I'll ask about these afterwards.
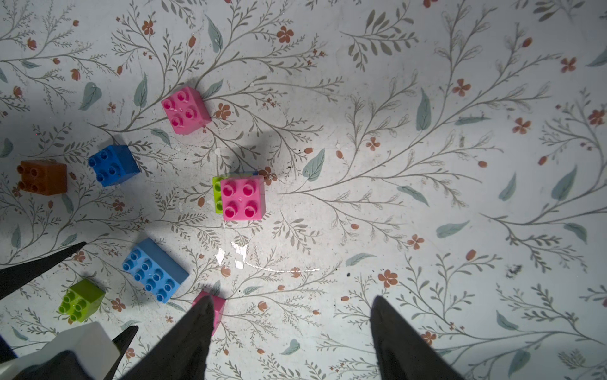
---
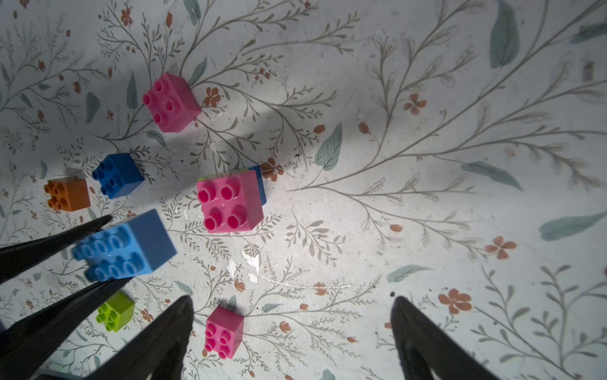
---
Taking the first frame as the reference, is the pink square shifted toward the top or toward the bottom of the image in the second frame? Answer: Toward the bottom
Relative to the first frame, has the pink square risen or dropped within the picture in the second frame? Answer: Dropped
